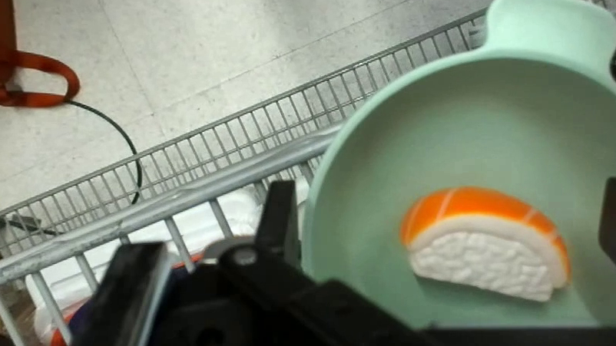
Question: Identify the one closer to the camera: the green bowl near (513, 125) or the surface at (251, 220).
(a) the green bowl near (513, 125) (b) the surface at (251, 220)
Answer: (a) the green bowl near (513, 125)

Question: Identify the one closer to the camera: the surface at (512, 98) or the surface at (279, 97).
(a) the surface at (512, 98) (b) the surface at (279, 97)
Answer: (a) the surface at (512, 98)

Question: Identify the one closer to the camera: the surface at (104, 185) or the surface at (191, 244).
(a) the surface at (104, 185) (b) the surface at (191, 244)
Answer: (b) the surface at (191, 244)

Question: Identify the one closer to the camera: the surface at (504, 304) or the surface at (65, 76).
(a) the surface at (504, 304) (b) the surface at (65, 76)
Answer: (a) the surface at (504, 304)

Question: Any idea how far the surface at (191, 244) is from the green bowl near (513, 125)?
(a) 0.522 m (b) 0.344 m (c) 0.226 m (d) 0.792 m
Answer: (a) 0.522 m

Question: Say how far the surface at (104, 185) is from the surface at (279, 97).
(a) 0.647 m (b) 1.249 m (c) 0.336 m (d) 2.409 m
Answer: (c) 0.336 m

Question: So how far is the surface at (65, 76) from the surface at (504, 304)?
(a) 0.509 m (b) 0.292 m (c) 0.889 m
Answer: (c) 0.889 m

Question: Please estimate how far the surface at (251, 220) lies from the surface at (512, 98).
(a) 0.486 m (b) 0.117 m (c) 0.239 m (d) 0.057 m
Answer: (a) 0.486 m

